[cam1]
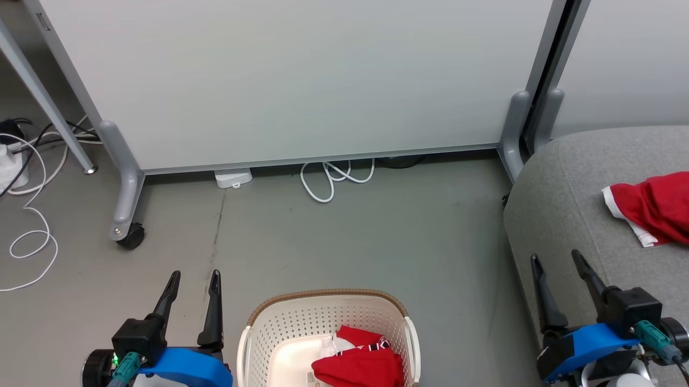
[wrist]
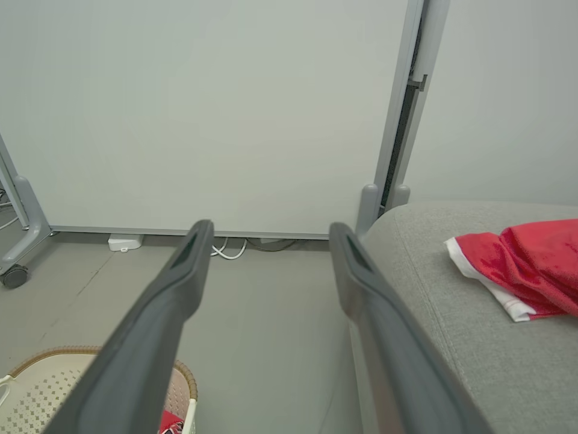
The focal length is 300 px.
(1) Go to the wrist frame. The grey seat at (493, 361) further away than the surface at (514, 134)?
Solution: no
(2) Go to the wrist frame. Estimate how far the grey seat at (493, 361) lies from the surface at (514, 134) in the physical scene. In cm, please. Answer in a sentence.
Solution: The straight-line distance between the surface at (514, 134) and the grey seat at (493, 361) is 63.4 centimetres.
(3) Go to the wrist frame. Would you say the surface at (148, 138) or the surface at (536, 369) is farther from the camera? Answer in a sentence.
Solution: Comparing how far the surface at (148, 138) and the surface at (536, 369) are from the camera, the farther is the surface at (148, 138).
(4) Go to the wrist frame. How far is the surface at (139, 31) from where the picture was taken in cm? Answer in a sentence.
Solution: The surface at (139, 31) lies at roughly 56.9 centimetres from the camera.
